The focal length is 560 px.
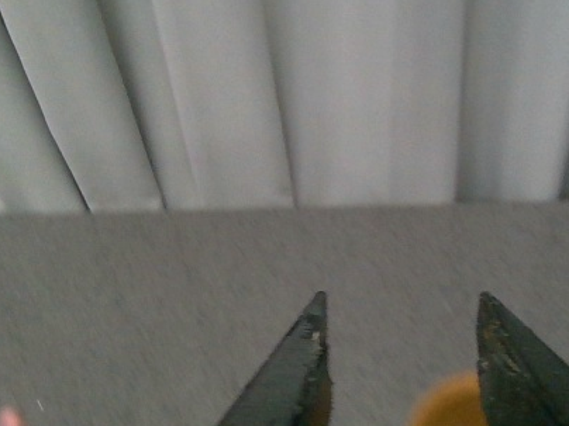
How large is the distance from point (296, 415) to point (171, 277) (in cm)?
47.9

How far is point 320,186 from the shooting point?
23.59 inches

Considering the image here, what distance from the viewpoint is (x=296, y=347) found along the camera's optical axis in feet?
0.28

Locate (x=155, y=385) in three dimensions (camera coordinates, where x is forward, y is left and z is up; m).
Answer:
(0.451, 0.098, -0.133)

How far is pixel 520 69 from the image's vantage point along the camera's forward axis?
1.604ft

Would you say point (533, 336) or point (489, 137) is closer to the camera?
point (533, 336)

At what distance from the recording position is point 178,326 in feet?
1.61

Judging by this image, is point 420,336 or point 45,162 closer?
point 420,336

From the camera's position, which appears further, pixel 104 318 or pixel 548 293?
pixel 104 318

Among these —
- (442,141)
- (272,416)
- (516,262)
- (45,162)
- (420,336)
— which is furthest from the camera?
(45,162)

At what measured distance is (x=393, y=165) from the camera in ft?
1.78

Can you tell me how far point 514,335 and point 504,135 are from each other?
1.648ft

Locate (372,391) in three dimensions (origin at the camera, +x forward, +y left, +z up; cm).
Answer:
(41.8, -6.6, -13.2)

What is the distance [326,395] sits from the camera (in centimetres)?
8.9

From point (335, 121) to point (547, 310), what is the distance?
0.26 m

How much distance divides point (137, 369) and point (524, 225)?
374mm

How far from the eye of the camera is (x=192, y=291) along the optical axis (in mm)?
521

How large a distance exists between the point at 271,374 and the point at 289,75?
0.47 meters

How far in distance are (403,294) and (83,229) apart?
336 mm

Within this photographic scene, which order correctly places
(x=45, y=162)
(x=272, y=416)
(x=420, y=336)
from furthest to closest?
1. (x=45, y=162)
2. (x=420, y=336)
3. (x=272, y=416)

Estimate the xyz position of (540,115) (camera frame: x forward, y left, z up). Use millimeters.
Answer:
(506, -242, 92)

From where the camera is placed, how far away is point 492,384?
8.7cm

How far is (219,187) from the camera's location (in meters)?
0.59
